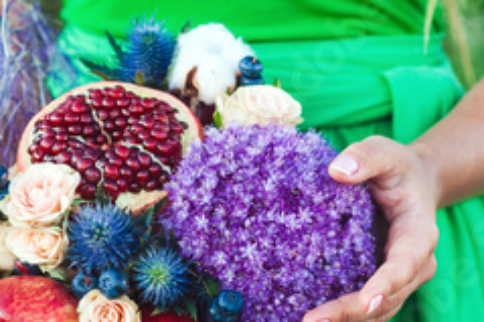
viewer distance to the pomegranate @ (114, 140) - 847 mm
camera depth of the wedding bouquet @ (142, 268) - 803 mm
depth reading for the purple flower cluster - 806 mm
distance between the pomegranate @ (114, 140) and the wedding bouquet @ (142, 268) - 87 mm
